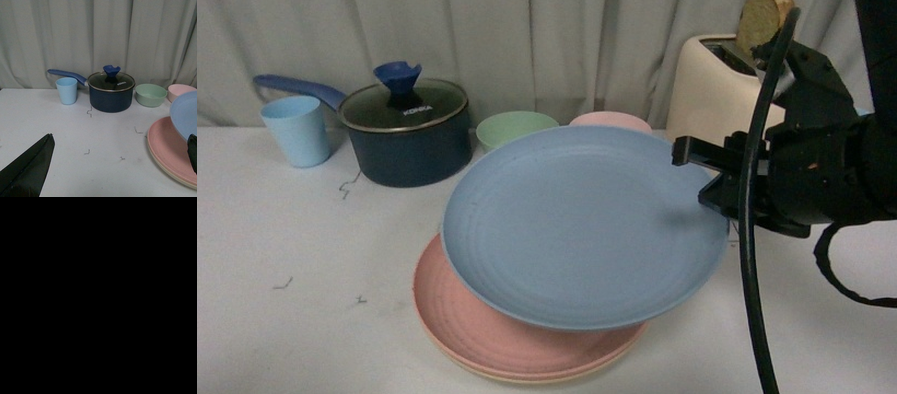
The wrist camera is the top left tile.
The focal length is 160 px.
Operator: Depth check: which is nearer the camera, the pink plate at (168, 150) or the point at (41, 23)?
Robot: The pink plate at (168, 150)
Operator: Say how far the pink plate at (168, 150) is from the point at (118, 184).
Robot: 6.4 inches
Operator: Quick one: depth of the point at (118, 184)?
Robot: 13.3 inches
Operator: camera to the point at (85, 96) distance pls
Robot: 26.5 inches
Operator: Identify the one closer to the camera: the point at (59, 61) or the point at (69, 156).
Robot: The point at (69, 156)
Operator: Please report the distance between the lens and the point at (17, 27).
Robot: 21.8 inches
Operator: What's the depth of the point at (46, 56) in this frame?
Robot: 24.6 inches
